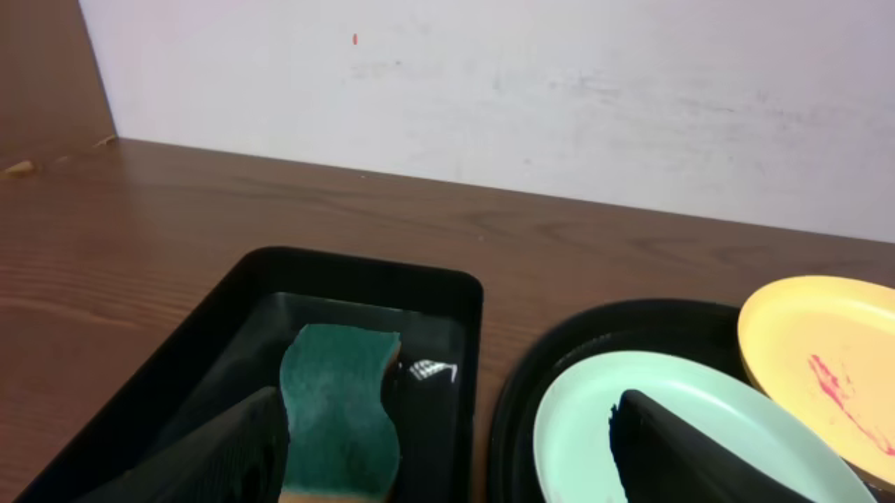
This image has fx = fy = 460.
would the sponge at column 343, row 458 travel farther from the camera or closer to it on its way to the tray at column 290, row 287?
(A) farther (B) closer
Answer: A
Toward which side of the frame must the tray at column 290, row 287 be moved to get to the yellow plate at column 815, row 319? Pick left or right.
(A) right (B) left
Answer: A
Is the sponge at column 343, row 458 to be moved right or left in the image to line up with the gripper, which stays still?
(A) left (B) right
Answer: B
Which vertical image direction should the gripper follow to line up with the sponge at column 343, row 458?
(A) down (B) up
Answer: A
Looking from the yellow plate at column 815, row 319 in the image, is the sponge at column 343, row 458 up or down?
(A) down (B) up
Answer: A
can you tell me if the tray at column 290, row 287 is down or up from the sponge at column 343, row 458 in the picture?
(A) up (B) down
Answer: A
